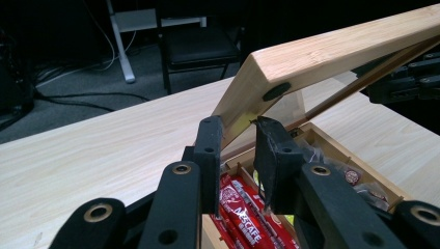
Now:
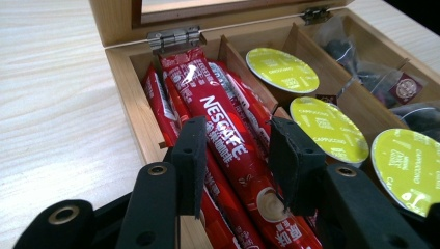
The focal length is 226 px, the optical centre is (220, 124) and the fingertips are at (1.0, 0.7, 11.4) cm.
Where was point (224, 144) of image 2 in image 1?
[250, 235]
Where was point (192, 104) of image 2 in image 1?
[230, 213]
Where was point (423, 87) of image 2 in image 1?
[362, 175]
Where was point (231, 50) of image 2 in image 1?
[244, 171]
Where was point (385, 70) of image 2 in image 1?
[339, 163]
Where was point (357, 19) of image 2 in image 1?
[316, 129]
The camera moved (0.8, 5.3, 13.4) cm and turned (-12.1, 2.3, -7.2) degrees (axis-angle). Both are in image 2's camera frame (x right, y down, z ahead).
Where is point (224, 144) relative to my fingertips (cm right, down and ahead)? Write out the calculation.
In image 1: (250, 235)
Lens distortion: small
With the camera's turn undone = (250, 235) rotated by (12.1, -2.3, 7.2) degrees = (229, 182)
Shift in y = 182 − 144 = 38 px
Pixels from centre = 182 − 124 = 58 px
Depth = (focal length × move down − pixels from centre × move ahead) / shift = (226 × 5.3 − 58 × 13.4) / 38 = (1197.8 − 777.2) / 38 = 420.6 / 38 = 11.1 cm
Right of the camera = (x − centre x) × depth / focal length = (224 − 220) × 11.1 / 226 = 0.2 cm
Down from the camera = (y − centre y) × depth / focal length = (144 − 124) × 11.1 / 226 = 1.0 cm
Offset = (right, down, depth) − fingertips = (0.2, 1.0, 11.1) − (1.0, 0.7, 11.4) = (-0.8, 0.3, -0.3) cm
Would the fingertips close on that exact spot? yes
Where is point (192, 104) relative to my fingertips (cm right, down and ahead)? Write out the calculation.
In image 1: (230, 213)
Lens distortion: small
With the camera's turn undone = (230, 213) rotated by (12.1, -2.3, 7.2) degrees = (213, 161)
Shift in y = 161 − 104 = 57 px
Pixels from centre = 161 − 124 = 37 px
Depth = (focal length × move down − pixels from centre × move ahead) / shift = (226 × 5.3 − 37 × 13.4) / 57 = (1197.8 − 495.8) / 57 = 702 / 57 = 12.3 cm
Right of the camera = (x − centre x) × depth / focal length = (192 − 220) × 12.3 / 226 = -1.5 cm
Down from the camera = (y − centre y) × depth / focal length = (104 − 124) × 12.3 / 226 = -1.1 cm
Offset = (right, down, depth) − fingertips = (-1.5, -1.1, 12.3) − (1.0, 0.7, 11.4) = (-2.5, -1.8, 0.9) cm
Would the fingertips close on that exact spot? no
